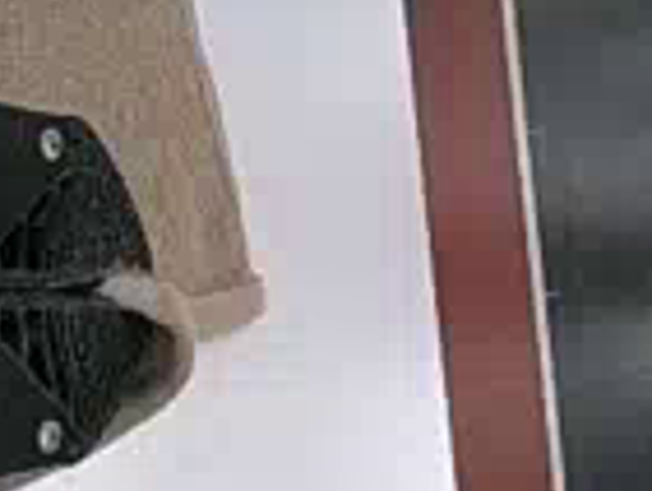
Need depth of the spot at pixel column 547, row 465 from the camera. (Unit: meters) Approx. 3.009 meters.
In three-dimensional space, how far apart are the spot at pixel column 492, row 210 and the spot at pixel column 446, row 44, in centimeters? Approx. 49.2 centimeters.
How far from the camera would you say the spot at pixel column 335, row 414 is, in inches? Approx. 17.2 inches.
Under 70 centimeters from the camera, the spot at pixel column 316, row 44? Yep.
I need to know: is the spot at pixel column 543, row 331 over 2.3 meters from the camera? Yep.
